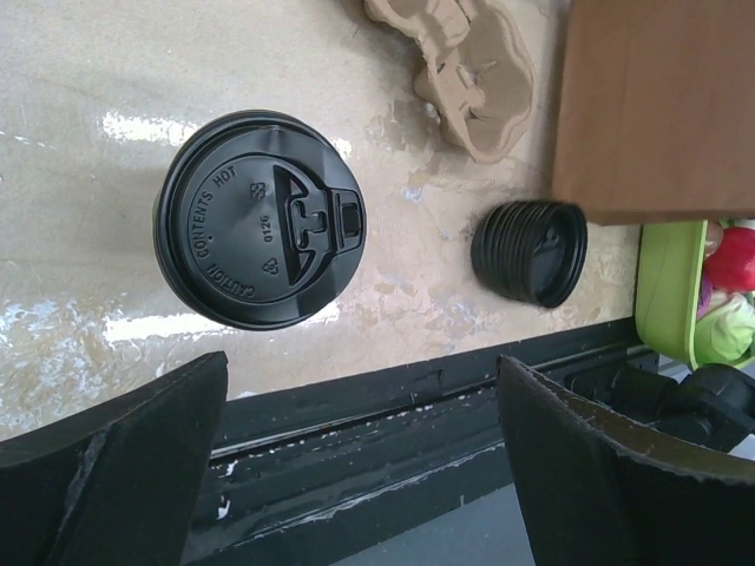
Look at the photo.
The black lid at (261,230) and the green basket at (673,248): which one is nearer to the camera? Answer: The black lid.
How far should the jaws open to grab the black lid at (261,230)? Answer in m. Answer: 0.082 m.
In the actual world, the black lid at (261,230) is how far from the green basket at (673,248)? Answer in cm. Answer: 51.2 cm.
